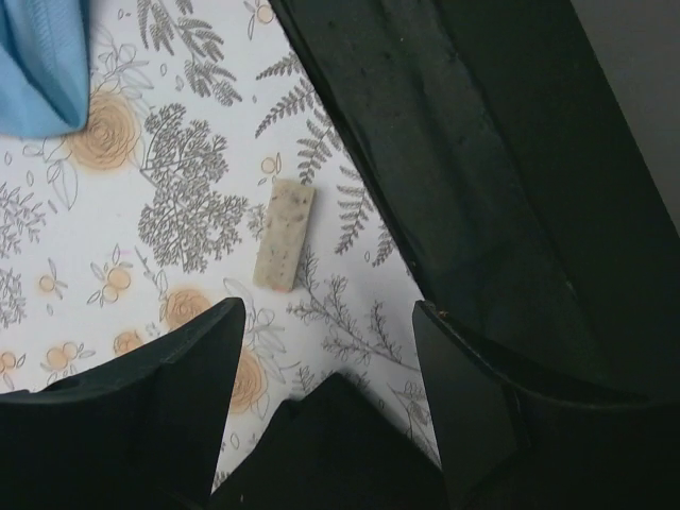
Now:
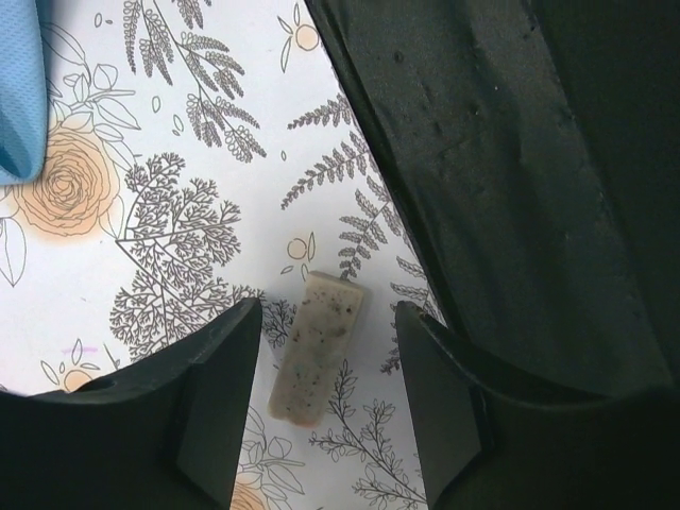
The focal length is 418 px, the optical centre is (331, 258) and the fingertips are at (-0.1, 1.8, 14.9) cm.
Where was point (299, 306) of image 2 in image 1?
[270, 202]
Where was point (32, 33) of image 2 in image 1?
[76, 26]
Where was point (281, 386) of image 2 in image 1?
[260, 261]
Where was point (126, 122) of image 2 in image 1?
[143, 84]
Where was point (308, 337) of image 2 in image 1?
[278, 223]
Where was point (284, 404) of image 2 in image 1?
[264, 274]
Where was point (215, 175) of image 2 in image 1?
[207, 117]
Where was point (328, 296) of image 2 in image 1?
[290, 192]
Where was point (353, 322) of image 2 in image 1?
[309, 210]
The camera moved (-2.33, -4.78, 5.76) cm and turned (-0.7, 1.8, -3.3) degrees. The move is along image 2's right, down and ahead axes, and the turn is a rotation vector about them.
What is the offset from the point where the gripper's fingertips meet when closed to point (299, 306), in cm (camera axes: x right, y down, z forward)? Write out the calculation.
In image 1: (270, 202)
Lens distortion: small
Without the rotation = (270, 202) rotated by (0.7, -1.8, 3.3) degrees = (260, 193)
Shift in y = 193 - 306 = -113 px
Pixels from centre = 193 - 258 = -65 px
Depth = (focal length * move down - pixels from centre * move ahead) / shift = (418 * (-4.78) - (-65) * 5.76) / (-113) = (-1998.04 - (-374.4)) / (-113) = -1623.64 / (-113) = 14.4 cm
Right of the camera = (x - centre x) * depth / focal length = (299 - 331) * 14.4 / 418 = -1.1 cm
Down from the camera = (y - centre y) * depth / focal length = (306 - 258) * 14.4 / 418 = 1.7 cm
From the fingertips = (right, down, depth) - fingertips = (-1.1, 1.7, 14.4) - (-0.1, 1.8, 14.9) = (-1.0, -0.1, -0.5) cm
Would closing now pinch that exact spot? yes
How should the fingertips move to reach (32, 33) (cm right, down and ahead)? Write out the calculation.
In image 1: (76, 26)
Lens distortion: small
Without the rotation = (76, 26) rotated by (0.7, -1.8, 3.3) degrees = (70, 0)
Shift in x = 70 - 32 = 38 px
Pixels from centre = 70 - 331 = -261 px
Depth = (focal length * move right - pixels from centre * move ahead) / shift = (418 * (-2.33) - (-261) * 5.76) / 38 = (-973.94 - (-1503.36)) / 38 = 529.42 / 38 = 13.9 cm
Right of the camera = (x - centre x) * depth / focal length = (32 - 331) * 13.9 / 418 = -9.9 cm
Down from the camera = (y - centre y) * depth / focal length = (33 - 258) * 13.9 / 418 = -7.5 cm
From the fingertips = (right, down, depth) - fingertips = (-9.9, -7.5, 13.9) - (-0.1, 1.8, 14.9) = (-9.8, -9.3, -1.0) cm
Would closing now pinch that exact spot? no
